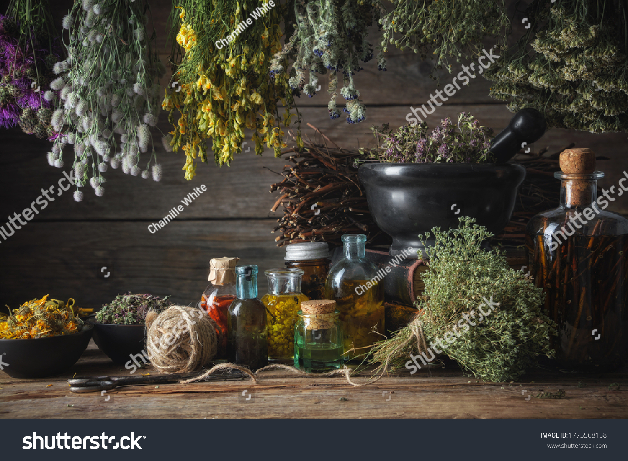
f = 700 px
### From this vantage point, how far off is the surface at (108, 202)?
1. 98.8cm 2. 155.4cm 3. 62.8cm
1

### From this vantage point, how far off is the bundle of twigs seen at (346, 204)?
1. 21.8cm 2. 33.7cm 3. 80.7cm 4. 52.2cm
3

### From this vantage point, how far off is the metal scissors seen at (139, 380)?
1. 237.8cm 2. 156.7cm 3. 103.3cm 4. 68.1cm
4

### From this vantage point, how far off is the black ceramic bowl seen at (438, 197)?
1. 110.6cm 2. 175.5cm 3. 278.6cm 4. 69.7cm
4

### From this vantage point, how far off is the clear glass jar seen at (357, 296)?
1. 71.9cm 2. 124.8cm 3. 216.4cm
1

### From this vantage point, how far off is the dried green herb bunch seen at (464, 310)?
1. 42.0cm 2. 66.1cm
2

